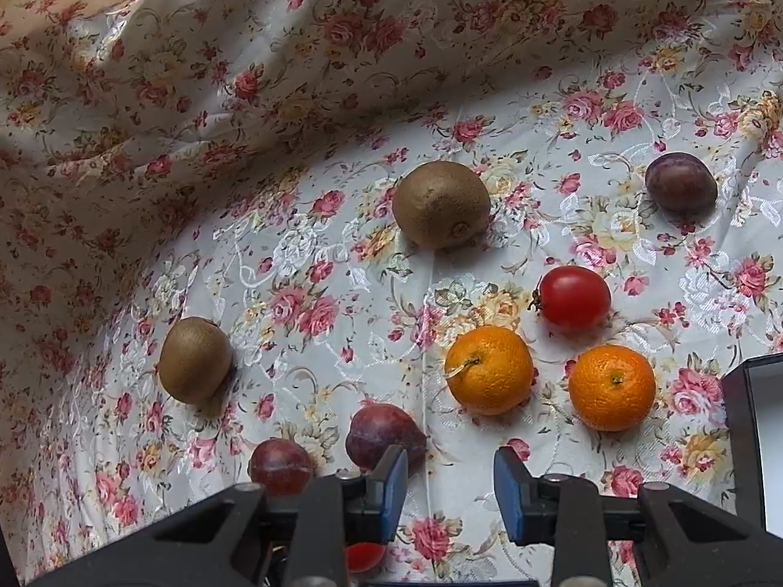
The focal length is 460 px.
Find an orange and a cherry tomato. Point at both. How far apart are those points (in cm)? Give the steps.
Orange: pixel (488, 364), depth ≈ 20.9 cm
Cherry tomato: pixel (570, 294), depth ≈ 21.7 cm
Gap across the image ≈ 5.2 cm
Depth gap = 21.7 - 20.9 = 0.8 cm
Distance = sqrt(gap across the image^2 + depth gap^2) = sqrt(5.2^2 + 0.8^2) = 5.3 cm
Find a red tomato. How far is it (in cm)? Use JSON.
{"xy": [364, 556], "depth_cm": 21.0}
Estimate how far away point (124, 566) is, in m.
0.051
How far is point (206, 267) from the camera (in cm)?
32.5
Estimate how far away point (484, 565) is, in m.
0.212
